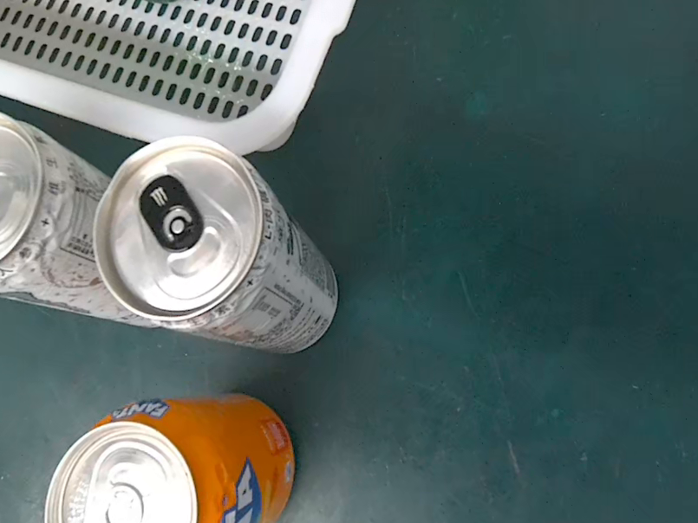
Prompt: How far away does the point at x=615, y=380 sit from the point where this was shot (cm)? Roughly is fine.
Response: ~30 cm

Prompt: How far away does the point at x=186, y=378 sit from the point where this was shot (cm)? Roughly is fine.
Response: ~32 cm

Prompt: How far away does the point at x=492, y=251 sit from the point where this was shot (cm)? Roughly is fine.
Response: ~31 cm

